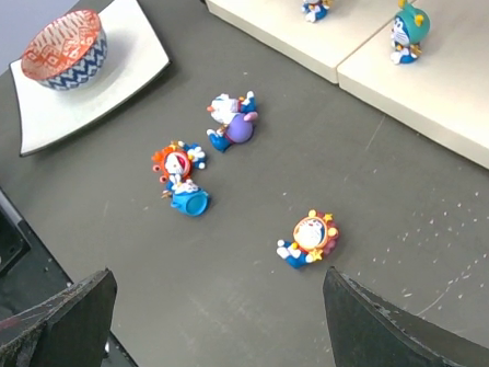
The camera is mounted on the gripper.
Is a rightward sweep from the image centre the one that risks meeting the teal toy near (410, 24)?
yes
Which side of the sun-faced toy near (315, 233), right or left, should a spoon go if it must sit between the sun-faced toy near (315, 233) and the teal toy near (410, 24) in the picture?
right
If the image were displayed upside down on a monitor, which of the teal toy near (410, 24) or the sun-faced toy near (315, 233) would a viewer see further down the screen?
the teal toy
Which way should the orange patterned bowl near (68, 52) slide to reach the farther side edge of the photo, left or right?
right
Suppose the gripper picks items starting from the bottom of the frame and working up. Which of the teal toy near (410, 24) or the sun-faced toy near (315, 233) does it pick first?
the sun-faced toy
